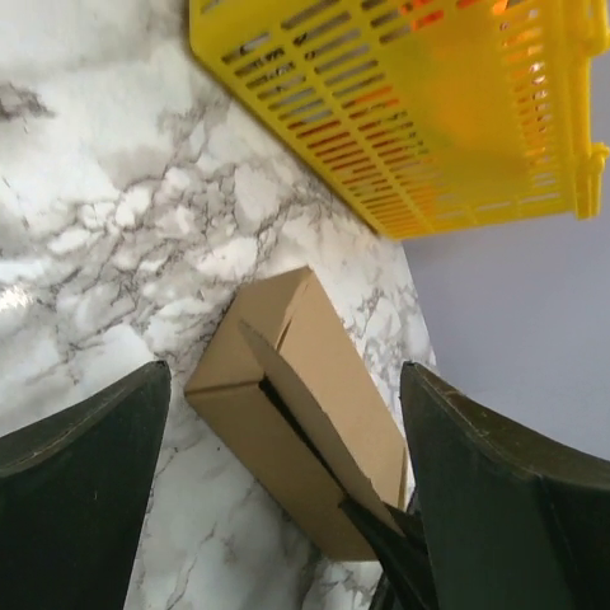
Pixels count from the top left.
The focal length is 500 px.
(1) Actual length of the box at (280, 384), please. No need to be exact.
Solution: around 7 in
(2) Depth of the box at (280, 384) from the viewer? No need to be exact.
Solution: around 9 in
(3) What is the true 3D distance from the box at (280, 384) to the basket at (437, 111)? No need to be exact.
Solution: around 11 in
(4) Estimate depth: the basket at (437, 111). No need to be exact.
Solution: around 15 in
